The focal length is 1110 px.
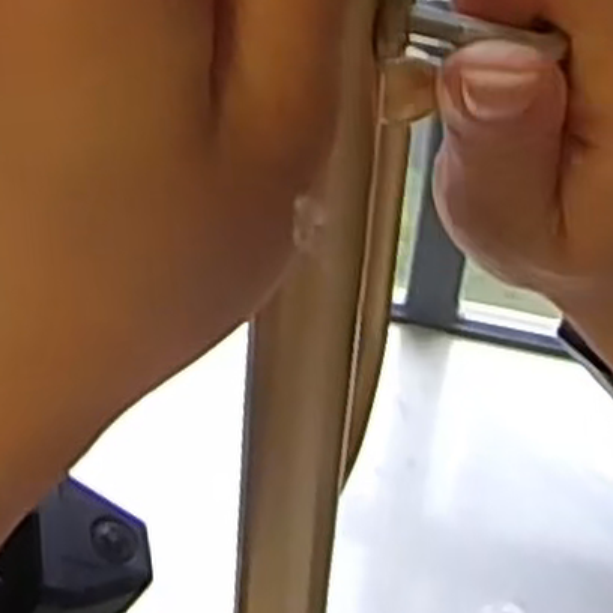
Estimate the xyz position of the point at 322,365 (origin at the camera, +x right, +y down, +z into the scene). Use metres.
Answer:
(0.003, 0.011, 0.215)

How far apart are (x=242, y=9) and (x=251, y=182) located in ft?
0.069

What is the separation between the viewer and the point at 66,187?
13.2 centimetres

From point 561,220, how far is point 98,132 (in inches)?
3.89

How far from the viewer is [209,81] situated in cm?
13.2

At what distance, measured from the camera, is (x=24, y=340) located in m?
0.145

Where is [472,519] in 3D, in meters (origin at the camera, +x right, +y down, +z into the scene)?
(0.207, 0.266, 1.451)

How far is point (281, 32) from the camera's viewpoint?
0.437ft

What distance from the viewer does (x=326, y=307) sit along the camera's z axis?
0.676 feet

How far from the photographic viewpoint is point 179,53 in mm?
126

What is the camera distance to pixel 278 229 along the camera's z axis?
0.463 ft

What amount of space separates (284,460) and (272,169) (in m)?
0.103

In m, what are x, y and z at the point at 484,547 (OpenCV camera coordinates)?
(0.223, 0.302, 1.457)

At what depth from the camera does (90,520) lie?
247 millimetres

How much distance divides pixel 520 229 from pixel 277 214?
0.073 meters

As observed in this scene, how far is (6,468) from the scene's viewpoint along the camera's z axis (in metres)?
0.165

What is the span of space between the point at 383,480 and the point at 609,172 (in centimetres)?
130.8

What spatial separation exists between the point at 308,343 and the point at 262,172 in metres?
0.079
